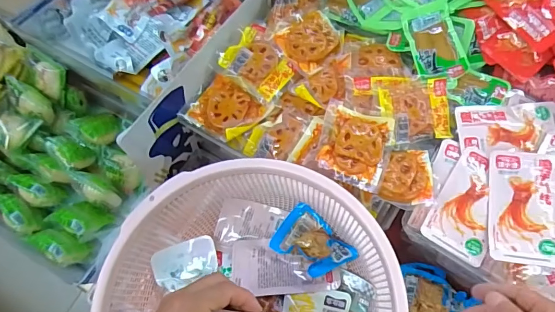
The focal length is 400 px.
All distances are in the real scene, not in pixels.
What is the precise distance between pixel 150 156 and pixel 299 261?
0.232 meters

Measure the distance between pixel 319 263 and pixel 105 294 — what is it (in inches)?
9.26

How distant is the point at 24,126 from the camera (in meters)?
0.632

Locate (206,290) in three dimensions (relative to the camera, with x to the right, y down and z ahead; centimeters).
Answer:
(-6.0, 11.5, 34.0)

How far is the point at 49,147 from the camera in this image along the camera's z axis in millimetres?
636

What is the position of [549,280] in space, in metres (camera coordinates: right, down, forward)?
(0.303, 0.139, 0.420)

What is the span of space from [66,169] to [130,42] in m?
0.216

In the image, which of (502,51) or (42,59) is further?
(42,59)

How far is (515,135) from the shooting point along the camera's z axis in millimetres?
465

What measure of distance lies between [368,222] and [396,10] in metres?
0.296

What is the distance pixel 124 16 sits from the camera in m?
0.611

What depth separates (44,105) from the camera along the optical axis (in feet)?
2.123

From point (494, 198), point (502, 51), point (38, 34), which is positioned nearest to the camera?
point (494, 198)

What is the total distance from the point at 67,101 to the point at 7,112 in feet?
0.282

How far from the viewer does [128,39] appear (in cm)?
61.1

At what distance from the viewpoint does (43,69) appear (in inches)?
24.90

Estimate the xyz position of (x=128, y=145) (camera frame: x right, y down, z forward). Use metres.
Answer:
(-0.171, -0.012, 0.471)

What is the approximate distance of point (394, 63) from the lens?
52.2 cm

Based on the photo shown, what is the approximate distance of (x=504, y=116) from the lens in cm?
47.3

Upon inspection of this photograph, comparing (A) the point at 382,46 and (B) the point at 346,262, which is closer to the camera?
(B) the point at 346,262

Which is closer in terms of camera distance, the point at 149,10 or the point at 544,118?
the point at 544,118

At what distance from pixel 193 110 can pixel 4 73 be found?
1.072ft

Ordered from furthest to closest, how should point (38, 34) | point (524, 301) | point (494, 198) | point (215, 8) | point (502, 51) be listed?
point (38, 34) > point (215, 8) > point (502, 51) > point (494, 198) > point (524, 301)
